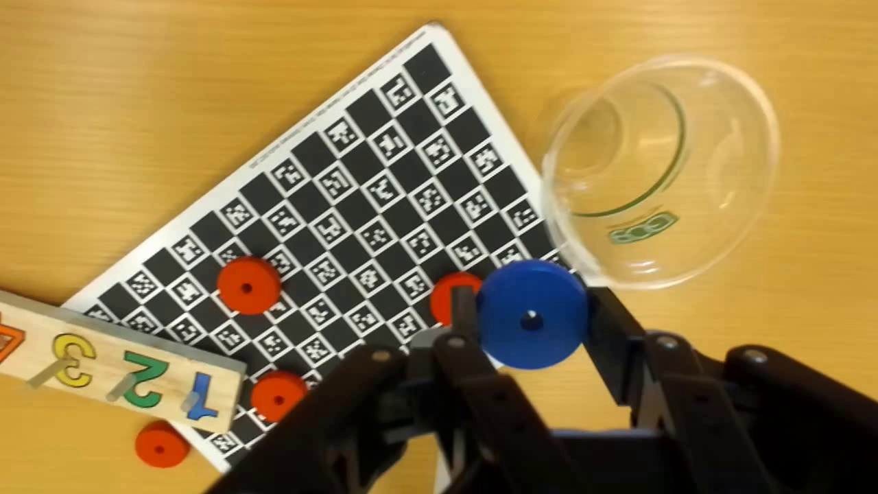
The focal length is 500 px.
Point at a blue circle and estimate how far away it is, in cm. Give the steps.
Location: (527, 280)
Edges: (532, 259), (532, 369)
Span in the image = 369 - 259 = 110 px
True span ≈ 3.7 cm
Depth = focal length * true span / span in the image = 500 * 3.7 / 110 = 16.8 cm
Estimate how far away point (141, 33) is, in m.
0.271
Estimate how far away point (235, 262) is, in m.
0.302
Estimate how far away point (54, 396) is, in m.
0.354
